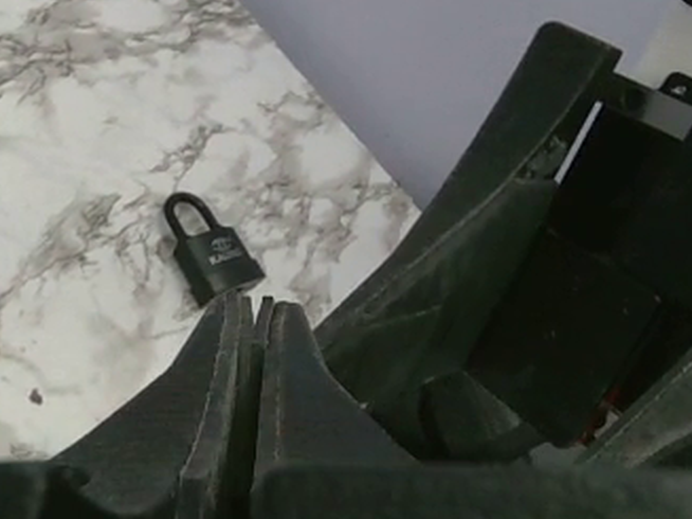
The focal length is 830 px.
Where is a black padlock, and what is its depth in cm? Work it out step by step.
Position in the image: (216, 267)
Edge pixels: (174, 259), (230, 230)
Span in pixels = sqrt((230 - 174)^2 + (259 - 230)^2) = 63 px
Actual span ≈ 4.7 cm
Distance = focal length * actual span / span in pixels = 830 * 4.7 / 63 = 61.9 cm
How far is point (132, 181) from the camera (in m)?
0.620
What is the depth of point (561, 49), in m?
0.211
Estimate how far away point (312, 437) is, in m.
0.085
